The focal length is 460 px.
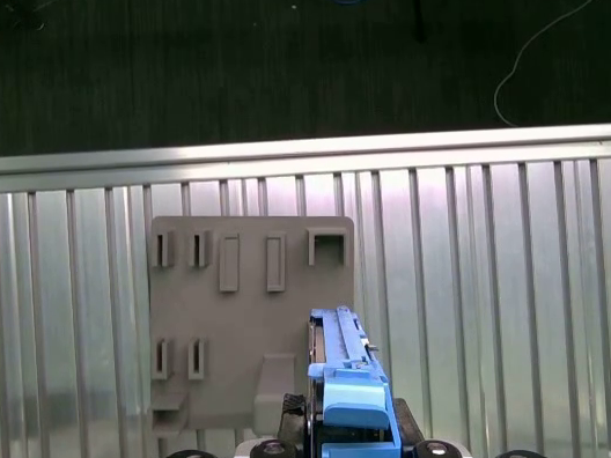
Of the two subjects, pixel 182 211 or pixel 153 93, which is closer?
pixel 182 211

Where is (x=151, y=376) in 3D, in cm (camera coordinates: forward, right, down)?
(44.8, -15.0, 14.3)

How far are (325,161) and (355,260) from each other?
0.358 ft

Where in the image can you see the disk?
[341, 345]

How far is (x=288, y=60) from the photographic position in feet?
4.273

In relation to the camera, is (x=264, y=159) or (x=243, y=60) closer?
(x=264, y=159)

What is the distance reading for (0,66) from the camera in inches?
50.73

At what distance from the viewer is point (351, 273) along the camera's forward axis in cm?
47.3

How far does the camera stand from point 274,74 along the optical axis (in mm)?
1302

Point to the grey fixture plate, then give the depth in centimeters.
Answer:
[237,320], 46.9 centimeters

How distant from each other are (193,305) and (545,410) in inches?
15.43

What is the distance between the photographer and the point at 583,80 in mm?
1325

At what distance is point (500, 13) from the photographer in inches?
51.94

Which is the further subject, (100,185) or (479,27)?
(479,27)

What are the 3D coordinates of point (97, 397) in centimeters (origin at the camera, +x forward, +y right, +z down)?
(47.7, -21.4, 17.4)

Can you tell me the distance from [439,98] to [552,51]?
0.378 m

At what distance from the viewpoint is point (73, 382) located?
477 millimetres

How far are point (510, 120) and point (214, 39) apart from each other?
891mm

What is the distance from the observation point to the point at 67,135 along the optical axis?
1.294 meters
